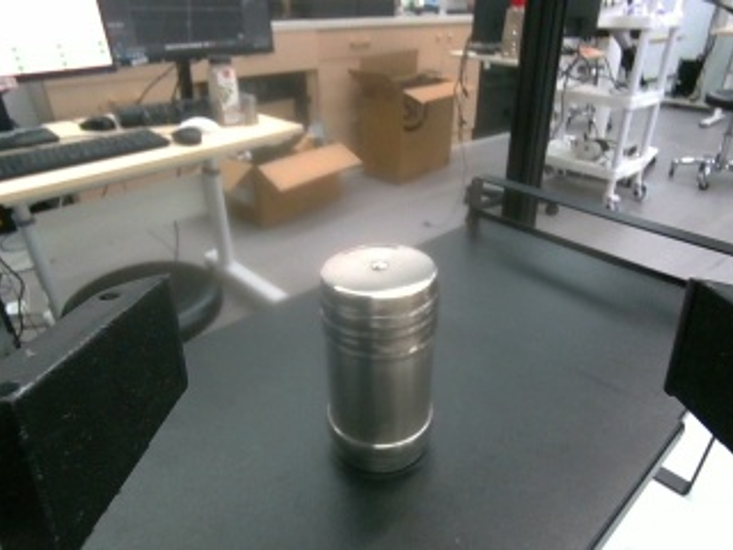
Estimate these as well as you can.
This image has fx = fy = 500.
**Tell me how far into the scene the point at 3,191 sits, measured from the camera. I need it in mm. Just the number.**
997

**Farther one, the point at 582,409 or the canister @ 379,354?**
point at 582,409

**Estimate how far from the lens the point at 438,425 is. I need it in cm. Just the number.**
21.0

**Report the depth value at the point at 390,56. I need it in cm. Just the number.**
285.0

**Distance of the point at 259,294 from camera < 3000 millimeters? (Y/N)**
Y.

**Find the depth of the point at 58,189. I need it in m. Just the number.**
1.041

